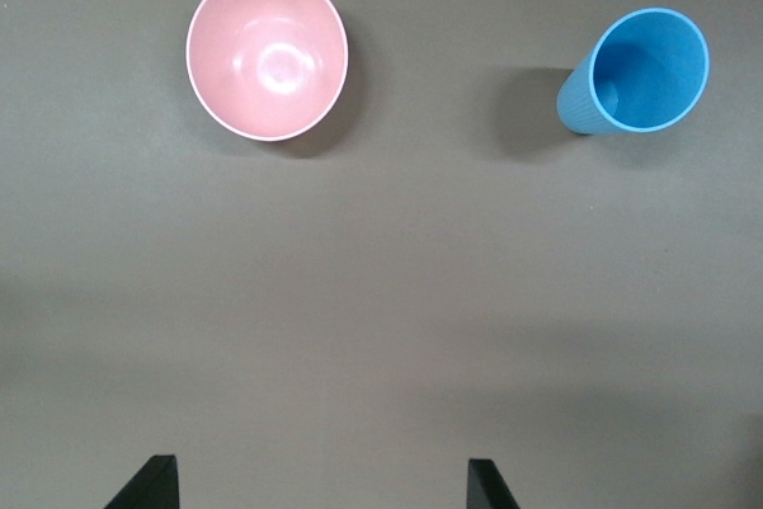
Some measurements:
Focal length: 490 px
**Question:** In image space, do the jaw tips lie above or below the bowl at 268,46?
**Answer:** below

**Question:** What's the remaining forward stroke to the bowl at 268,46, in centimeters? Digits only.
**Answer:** 31.2

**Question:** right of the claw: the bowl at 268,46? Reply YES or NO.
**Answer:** NO

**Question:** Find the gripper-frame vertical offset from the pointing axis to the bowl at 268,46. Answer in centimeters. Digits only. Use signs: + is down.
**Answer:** -24.7

